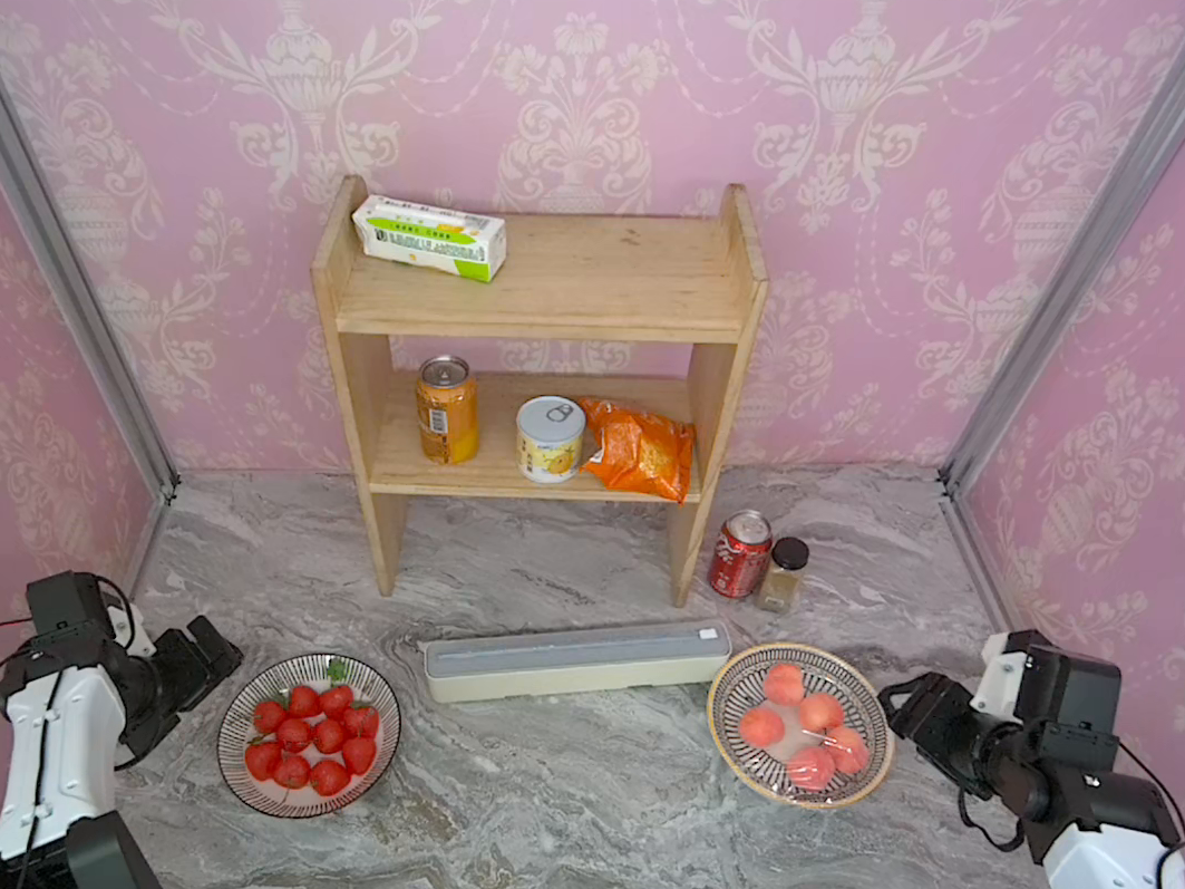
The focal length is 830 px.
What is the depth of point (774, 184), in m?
0.92
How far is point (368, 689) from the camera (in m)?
0.98
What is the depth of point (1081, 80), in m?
0.84
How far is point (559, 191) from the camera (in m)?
0.93
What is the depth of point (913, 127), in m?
0.88
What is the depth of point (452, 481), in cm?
93.0
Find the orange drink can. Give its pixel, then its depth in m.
(446, 396), 0.862 m
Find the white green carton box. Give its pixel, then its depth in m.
(469, 244), 0.773 m
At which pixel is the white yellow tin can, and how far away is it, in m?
(550, 429), 0.902 m
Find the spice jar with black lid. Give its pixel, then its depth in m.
(780, 593), 1.044 m
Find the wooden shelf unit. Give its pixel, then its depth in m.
(545, 357), 1.105 m
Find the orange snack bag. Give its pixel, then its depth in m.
(637, 451), 0.891 m
